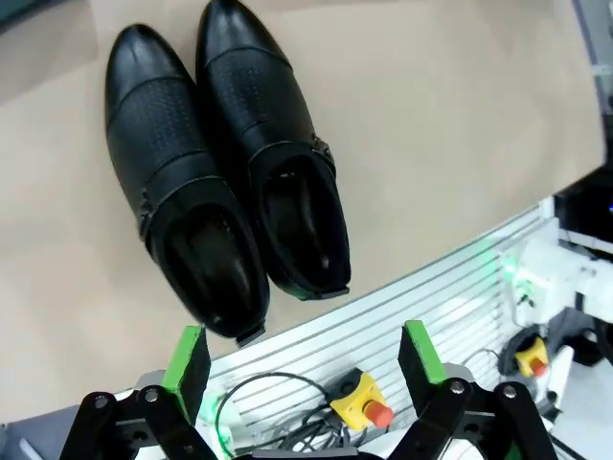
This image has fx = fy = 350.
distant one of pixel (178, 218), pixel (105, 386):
Pixel (105, 386).
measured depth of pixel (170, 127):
22 centimeters.
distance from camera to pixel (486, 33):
38 centimeters.
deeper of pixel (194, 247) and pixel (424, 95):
Pixel (424, 95).
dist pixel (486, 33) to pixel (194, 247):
47 centimeters.
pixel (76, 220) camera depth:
26 centimeters.
